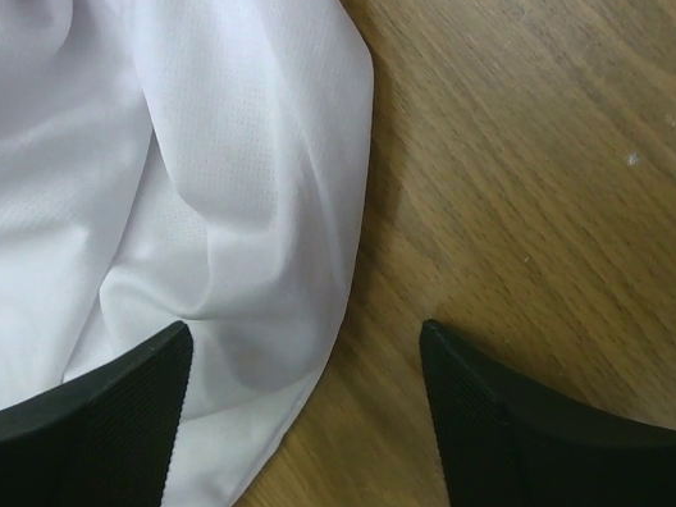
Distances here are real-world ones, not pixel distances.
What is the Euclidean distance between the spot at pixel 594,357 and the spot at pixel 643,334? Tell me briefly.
Just about 1.3 centimeters.
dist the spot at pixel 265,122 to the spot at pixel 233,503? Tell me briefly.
It's about 15.5 centimeters.
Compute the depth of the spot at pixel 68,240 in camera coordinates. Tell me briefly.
The depth is 15.6 centimeters.
